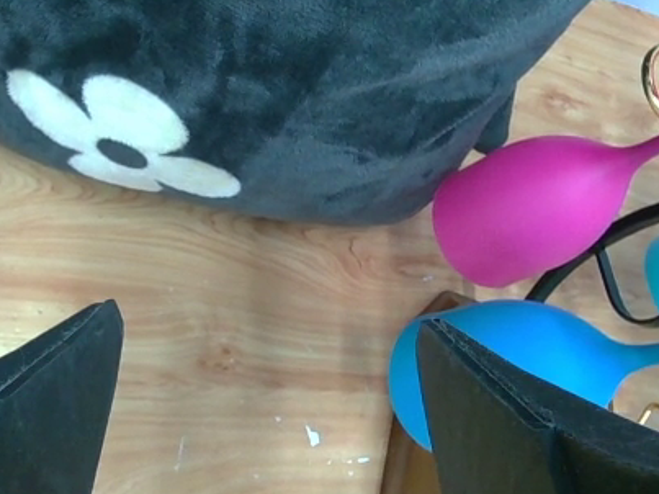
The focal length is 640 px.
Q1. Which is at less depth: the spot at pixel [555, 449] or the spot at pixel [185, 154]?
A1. The spot at pixel [555, 449]

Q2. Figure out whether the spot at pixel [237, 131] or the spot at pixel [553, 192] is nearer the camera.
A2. The spot at pixel [237, 131]

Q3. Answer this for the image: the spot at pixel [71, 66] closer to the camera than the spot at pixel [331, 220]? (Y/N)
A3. Y

